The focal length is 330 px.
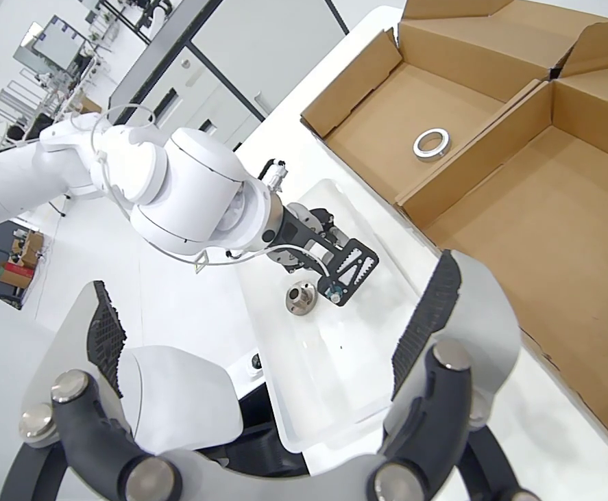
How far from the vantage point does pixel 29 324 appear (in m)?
0.382

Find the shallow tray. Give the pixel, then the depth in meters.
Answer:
(329, 385), 0.436 meters

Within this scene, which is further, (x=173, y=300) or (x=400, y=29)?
(x=173, y=300)

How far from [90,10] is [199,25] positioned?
596.4cm

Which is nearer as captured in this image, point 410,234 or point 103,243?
point 410,234

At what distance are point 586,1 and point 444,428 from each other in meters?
1.867

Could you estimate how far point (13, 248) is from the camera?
466.6 cm

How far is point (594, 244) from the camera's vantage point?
0.338 m

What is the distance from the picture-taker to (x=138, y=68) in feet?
3.325

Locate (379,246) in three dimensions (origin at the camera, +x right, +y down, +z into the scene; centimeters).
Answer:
(10.0, -0.5, 48.2)

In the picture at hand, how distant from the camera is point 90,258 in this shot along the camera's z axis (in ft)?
12.077

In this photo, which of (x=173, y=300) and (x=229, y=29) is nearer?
(x=229, y=29)

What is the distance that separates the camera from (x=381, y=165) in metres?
0.549

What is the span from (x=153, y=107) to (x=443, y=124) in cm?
79.5

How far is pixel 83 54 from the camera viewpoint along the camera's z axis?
4.768m

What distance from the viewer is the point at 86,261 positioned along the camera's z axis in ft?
12.202

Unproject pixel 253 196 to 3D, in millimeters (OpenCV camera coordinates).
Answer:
(-55, -53, 324)

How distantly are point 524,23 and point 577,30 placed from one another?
0.097 meters
